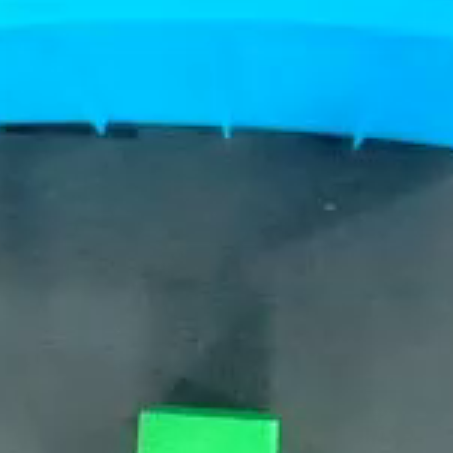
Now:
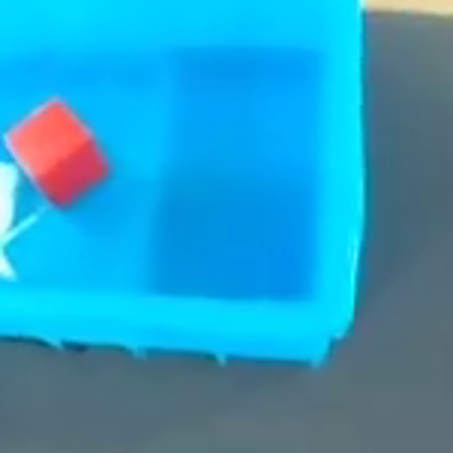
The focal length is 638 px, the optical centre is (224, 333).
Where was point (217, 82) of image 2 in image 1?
out of view
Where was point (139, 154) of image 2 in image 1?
out of view
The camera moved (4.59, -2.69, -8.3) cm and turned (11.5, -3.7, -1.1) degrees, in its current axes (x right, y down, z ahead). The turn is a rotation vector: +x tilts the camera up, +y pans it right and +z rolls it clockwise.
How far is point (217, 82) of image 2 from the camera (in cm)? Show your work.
Match in image 1: out of view, so can't triangulate
Estimated depth ≈ 28.2 cm
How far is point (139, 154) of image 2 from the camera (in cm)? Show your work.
Match in image 1: out of view, so can't triangulate
Estimated depth ≈ 27.7 cm
